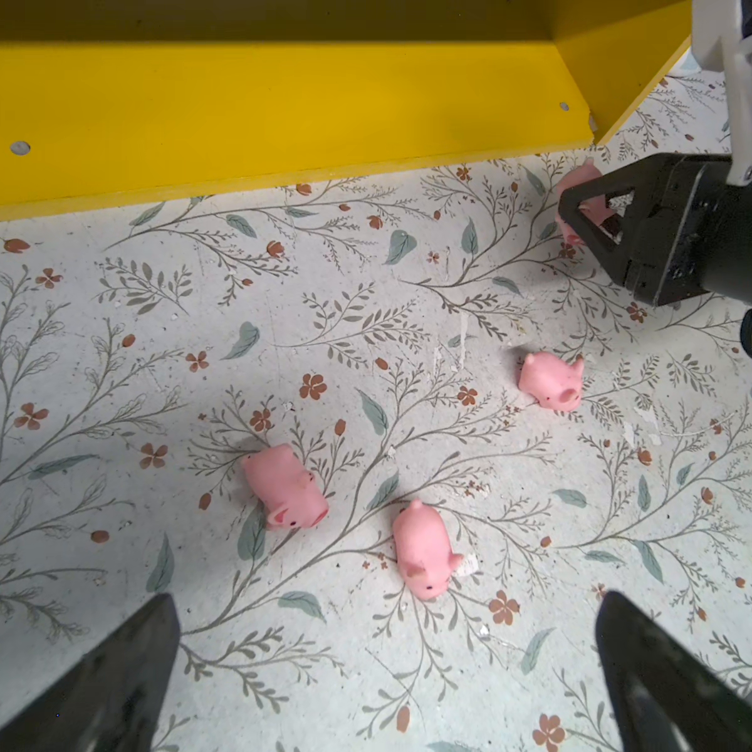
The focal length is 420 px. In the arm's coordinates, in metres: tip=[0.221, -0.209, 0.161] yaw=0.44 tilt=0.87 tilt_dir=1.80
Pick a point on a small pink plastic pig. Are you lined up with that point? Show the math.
Small pink plastic pig: at (287, 492)
Going straight down, the gripper lands at: (315, 583)
Gap right in the picture: about -0.020 m
Gap up in the picture: about 0.040 m
Picture right, in the arm's axes = (cos(yaw), sin(yaw)) = (cos(0.44), sin(0.44)) = (0.905, 0.426)
Picture up, in the arm's axes = (-sin(yaw), cos(yaw)) = (-0.426, 0.905)
Move = gap right * picture right + gap up * picture up = -0.020 * (0.905, 0.426) + 0.040 * (-0.426, 0.905) = (-0.035, 0.028) m
New position = tip + move = (0.221, -0.209) + (-0.035, 0.028) = (0.186, -0.181) m
Length of the move = sqrt((-0.035)^2 + 0.028^2) = 0.045 m
Lined up (within 0.02 m)? 0.045 >= 0.02, so no
